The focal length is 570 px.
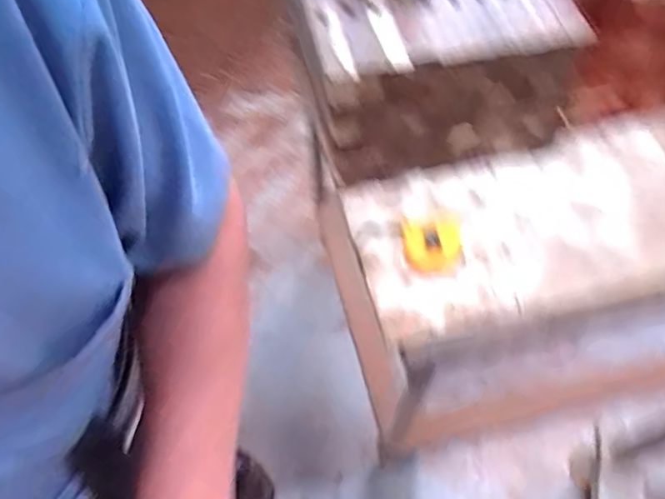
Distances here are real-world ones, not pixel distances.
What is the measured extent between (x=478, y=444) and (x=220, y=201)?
44.58 inches

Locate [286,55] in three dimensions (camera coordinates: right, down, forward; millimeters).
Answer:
(-146, -615, 1814)

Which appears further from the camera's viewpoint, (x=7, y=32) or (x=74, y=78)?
(x=74, y=78)

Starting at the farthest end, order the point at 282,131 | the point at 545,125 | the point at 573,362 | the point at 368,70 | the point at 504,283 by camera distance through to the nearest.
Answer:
the point at 282,131
the point at 573,362
the point at 545,125
the point at 504,283
the point at 368,70

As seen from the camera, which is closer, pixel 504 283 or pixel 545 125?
pixel 504 283

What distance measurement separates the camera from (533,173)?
751 mm

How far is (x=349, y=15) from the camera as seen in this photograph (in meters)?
0.64

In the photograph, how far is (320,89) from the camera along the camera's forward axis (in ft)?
2.05

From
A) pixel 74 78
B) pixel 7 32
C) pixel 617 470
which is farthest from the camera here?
pixel 617 470

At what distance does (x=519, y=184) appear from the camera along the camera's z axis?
740 millimetres

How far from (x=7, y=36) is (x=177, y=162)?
0.12m

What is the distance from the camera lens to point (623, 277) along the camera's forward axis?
66.4 cm

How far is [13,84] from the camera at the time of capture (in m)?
0.21

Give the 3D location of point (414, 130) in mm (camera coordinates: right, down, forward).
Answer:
(96, -139, 667)

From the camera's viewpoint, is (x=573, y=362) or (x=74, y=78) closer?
(x=74, y=78)

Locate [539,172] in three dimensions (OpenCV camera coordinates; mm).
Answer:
(273, -102, 753)

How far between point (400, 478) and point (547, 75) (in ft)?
2.92

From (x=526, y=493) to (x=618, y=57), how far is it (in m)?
0.94

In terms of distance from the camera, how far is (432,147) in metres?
0.68

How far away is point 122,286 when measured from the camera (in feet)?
0.96

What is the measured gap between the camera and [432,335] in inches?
24.98

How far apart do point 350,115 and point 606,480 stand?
0.86 metres

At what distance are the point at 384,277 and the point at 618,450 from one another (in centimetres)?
72.4
